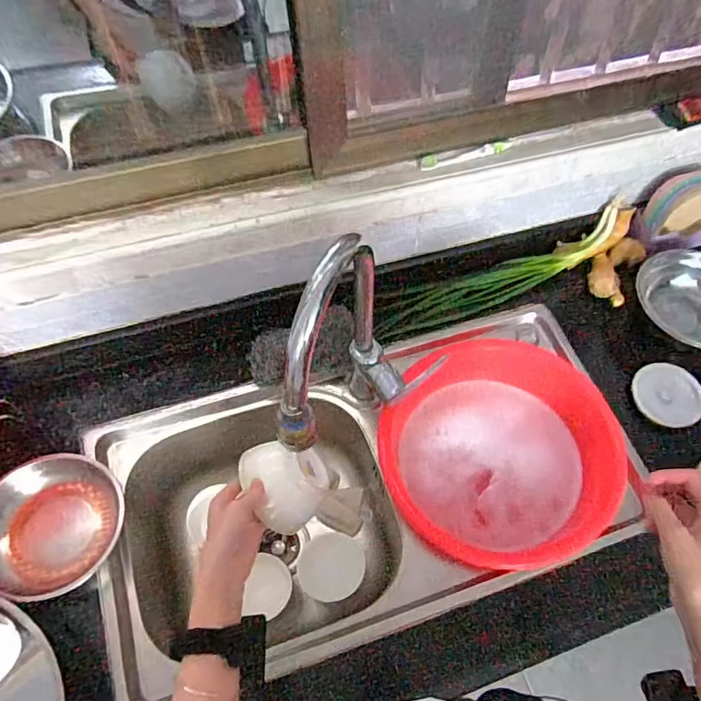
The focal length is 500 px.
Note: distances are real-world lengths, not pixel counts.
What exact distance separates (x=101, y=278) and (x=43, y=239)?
2.88 inches

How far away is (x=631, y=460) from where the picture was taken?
2.255 feet

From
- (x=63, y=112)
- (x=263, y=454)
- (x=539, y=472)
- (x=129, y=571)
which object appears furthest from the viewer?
(x=63, y=112)

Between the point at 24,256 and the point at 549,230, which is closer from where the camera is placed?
the point at 24,256

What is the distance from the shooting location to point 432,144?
0.748 meters

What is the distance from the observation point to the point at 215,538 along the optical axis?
0.457 m

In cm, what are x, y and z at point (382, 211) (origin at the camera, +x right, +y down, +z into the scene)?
(4.9, -18.9, 75.2)

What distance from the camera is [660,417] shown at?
2.390ft

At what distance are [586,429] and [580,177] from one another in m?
0.390

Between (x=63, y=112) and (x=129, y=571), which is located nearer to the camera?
(x=129, y=571)

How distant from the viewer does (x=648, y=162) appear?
0.847 metres

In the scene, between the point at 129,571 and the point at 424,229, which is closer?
the point at 129,571

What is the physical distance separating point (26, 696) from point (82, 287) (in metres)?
0.490

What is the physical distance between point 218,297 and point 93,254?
0.166 metres

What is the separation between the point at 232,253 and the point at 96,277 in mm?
173

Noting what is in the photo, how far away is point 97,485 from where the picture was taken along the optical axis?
674 millimetres

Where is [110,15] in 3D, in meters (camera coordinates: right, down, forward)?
(-0.389, -0.536, 0.958)

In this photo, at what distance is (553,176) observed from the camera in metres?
0.796

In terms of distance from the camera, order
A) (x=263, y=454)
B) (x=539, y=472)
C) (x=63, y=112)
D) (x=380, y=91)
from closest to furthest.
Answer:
1. (x=263, y=454)
2. (x=539, y=472)
3. (x=380, y=91)
4. (x=63, y=112)

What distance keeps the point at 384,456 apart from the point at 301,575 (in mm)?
245

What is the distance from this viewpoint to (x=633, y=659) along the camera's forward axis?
114.5 cm

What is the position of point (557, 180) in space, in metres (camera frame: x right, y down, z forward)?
(0.322, -0.253, 0.804)

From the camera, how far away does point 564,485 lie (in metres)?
0.724
